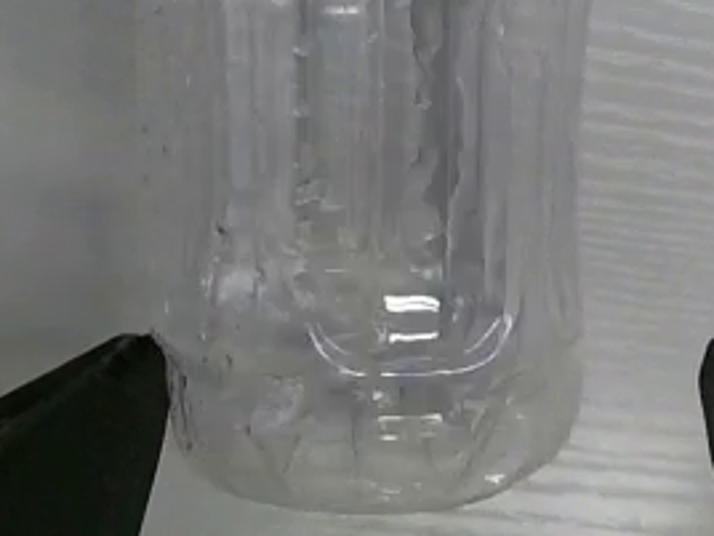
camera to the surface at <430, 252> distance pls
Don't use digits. Seventeen centimetres
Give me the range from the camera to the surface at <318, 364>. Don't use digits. Seventeen centimetres
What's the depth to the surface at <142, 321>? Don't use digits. Eighteen centimetres
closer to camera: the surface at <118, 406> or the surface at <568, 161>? The surface at <118, 406>
